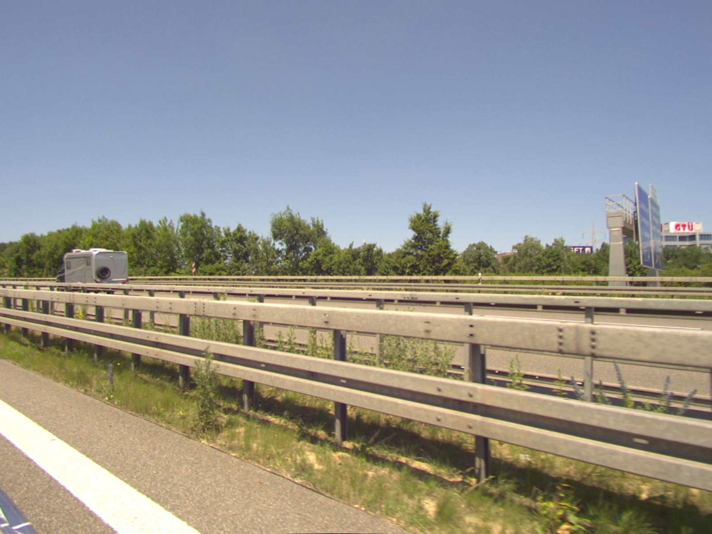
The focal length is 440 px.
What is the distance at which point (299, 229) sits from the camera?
112 ft

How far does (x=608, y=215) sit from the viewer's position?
81.8 feet

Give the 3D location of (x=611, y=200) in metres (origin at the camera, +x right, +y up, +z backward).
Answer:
(14.59, 3.71, -26.08)

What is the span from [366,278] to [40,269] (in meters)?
56.4

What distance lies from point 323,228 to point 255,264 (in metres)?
6.88

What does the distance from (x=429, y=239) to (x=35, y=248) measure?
61.8m

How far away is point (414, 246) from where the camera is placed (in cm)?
2840

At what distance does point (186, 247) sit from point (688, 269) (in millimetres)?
45319

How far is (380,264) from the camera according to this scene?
29.9 metres

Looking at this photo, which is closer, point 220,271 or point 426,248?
point 426,248

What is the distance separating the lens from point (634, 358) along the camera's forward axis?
2.49m

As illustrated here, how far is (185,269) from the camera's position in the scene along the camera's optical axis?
142ft

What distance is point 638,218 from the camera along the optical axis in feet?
88.1

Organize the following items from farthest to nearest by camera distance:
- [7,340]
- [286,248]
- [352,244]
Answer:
[286,248], [352,244], [7,340]

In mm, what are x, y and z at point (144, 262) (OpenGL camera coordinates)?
(-12885, 256, -26519)

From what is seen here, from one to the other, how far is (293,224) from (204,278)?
32.6 ft

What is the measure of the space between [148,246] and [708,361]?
49186mm

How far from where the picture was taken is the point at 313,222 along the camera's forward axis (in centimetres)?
3592

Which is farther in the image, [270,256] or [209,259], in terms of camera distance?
[209,259]

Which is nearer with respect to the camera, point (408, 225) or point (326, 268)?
point (408, 225)

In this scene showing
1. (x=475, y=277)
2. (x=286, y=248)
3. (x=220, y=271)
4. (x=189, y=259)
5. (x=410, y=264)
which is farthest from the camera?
(x=189, y=259)

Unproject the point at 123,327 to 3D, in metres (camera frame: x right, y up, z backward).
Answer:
(-6.38, -1.62, -11.91)

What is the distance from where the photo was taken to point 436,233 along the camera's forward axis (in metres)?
28.5
